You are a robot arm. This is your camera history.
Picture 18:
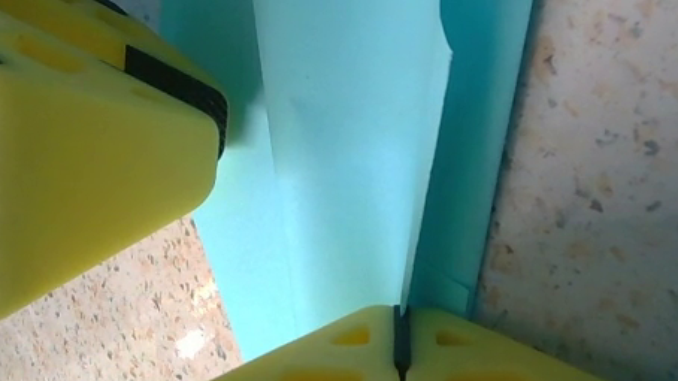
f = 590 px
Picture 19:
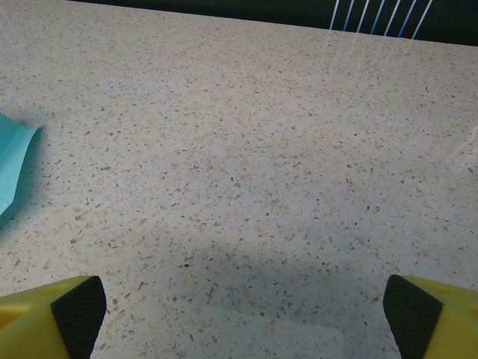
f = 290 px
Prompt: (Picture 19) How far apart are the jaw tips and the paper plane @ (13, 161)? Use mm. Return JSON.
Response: {"estimate_mm": 212}

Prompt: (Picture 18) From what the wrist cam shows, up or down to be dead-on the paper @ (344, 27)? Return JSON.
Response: {"estimate": "up"}

